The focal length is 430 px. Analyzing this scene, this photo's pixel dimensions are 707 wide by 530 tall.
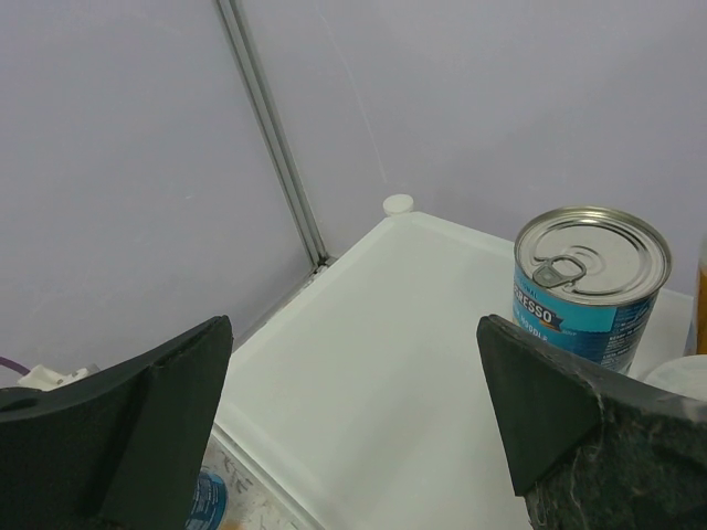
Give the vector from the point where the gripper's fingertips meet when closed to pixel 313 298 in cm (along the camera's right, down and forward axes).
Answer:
(-4.2, 0.9, 27.2)

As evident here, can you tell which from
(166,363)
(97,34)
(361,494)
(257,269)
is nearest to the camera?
(166,363)

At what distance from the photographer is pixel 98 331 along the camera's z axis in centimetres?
66.2

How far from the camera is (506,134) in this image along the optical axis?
511 mm

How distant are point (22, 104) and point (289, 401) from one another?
487 mm

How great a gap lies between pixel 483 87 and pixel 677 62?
0.600 ft

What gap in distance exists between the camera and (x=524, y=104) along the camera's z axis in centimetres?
47.4

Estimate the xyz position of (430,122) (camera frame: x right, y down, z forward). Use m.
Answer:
(0.096, -0.195, 0.567)

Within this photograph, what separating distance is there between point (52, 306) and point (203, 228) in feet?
0.82

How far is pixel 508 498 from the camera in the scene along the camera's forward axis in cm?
26.8

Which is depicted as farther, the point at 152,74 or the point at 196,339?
the point at 152,74

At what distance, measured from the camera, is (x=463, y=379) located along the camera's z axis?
1.102 feet

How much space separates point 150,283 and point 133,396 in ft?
2.25

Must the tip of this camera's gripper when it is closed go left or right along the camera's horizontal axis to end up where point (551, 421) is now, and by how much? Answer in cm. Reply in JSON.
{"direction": "right", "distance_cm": 4.3}

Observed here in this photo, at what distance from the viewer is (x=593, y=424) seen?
7.7 cm

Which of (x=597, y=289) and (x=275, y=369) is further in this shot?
(x=275, y=369)

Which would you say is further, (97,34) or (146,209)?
(146,209)

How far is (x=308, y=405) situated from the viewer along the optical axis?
1.107 ft

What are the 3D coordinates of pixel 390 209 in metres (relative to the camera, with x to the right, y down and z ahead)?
(0.038, -0.069, 0.494)

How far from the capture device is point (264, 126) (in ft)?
2.52

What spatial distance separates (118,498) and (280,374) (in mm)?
288

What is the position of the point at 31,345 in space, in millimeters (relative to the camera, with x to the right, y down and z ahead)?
(-454, 105, 595)

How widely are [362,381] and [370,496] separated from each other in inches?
3.50

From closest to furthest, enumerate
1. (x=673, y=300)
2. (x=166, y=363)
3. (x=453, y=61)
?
1. (x=166, y=363)
2. (x=673, y=300)
3. (x=453, y=61)

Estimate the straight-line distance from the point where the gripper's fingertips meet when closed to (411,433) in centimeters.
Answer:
19.2

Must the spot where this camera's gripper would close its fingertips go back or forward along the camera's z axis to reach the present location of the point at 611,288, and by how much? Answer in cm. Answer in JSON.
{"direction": "forward", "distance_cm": 9.1}

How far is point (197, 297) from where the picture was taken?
781 mm
